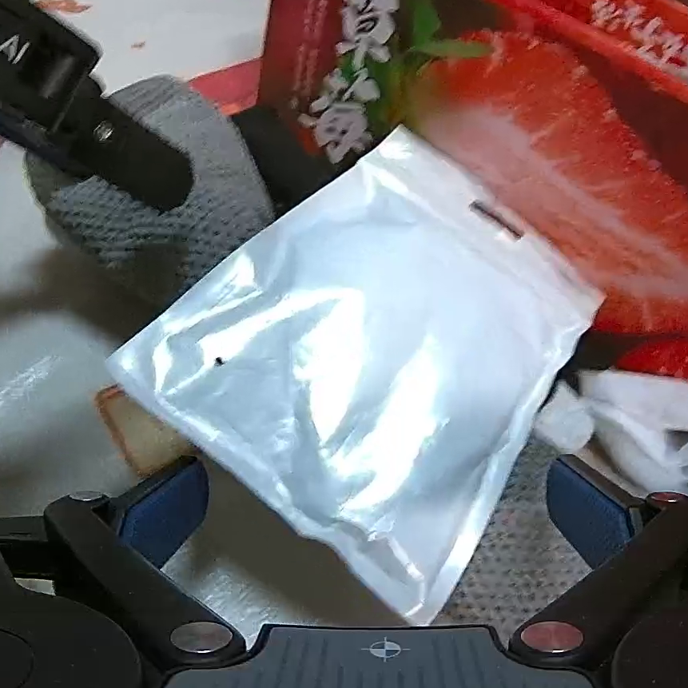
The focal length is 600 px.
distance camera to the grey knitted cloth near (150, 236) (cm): 18
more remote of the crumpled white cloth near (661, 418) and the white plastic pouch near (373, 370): crumpled white cloth
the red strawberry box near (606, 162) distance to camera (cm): 20
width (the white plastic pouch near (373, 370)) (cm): 10
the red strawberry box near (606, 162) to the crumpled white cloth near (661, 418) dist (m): 0.10
